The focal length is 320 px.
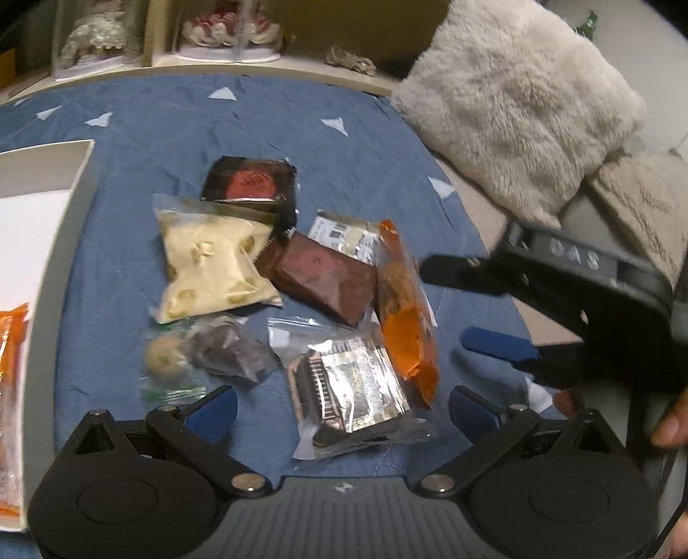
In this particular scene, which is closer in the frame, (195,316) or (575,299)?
(575,299)

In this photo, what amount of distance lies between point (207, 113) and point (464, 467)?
1.290ft

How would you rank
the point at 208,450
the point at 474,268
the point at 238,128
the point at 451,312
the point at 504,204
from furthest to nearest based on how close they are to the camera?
the point at 504,204 > the point at 238,128 > the point at 451,312 > the point at 474,268 > the point at 208,450

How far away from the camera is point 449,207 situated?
34.1cm

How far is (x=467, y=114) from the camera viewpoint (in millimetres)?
366

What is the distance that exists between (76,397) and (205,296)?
0.351ft

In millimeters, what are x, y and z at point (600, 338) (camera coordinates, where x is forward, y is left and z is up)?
(113, -119, -11)

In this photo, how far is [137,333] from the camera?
173 mm

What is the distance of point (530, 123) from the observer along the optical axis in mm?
334

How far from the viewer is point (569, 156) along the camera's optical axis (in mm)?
347

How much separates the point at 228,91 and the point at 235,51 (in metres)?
0.129

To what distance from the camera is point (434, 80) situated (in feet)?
1.209

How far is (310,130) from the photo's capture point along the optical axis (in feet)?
1.076

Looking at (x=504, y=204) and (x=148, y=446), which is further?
(x=504, y=204)

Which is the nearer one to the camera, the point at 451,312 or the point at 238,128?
the point at 451,312

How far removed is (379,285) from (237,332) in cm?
11.0

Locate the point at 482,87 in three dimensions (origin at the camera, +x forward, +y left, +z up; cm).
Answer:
(33.6, -19.6, 31.9)

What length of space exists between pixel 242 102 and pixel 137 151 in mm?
154

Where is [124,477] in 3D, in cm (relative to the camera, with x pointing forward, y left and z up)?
(5.2, 4.8, -3.6)

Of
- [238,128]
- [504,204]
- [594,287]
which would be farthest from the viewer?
[504,204]

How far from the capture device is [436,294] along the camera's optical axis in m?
0.272

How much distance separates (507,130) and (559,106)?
9.9cm

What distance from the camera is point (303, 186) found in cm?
28.2
